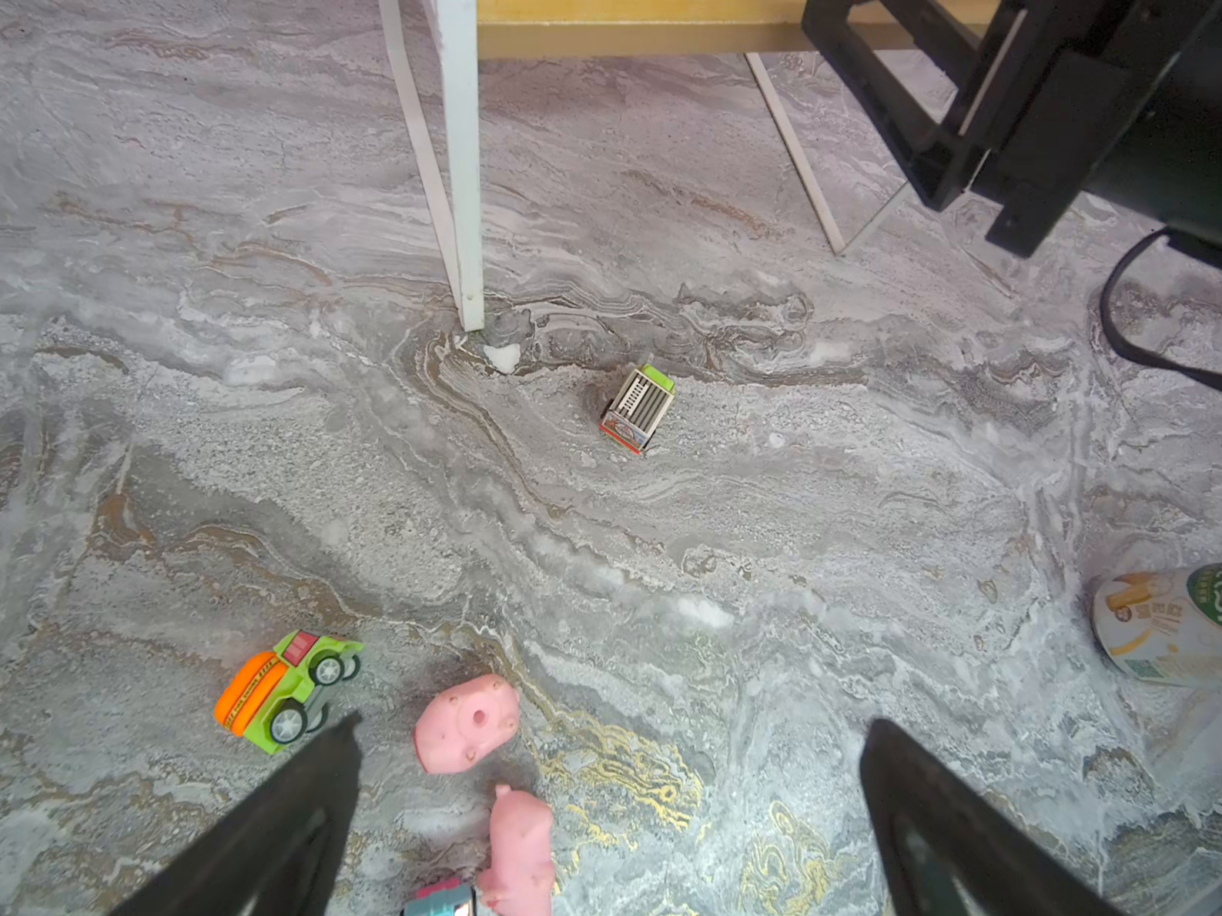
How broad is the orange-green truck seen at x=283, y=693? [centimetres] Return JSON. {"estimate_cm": 3.7}
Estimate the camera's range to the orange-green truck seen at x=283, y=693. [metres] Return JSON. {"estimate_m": 0.211}
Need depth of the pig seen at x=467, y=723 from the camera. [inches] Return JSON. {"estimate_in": 8.8}
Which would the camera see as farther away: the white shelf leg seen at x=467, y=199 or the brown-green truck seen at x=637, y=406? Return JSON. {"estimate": "brown-green truck"}
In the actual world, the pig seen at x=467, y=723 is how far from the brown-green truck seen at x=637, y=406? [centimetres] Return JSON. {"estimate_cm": 16.2}
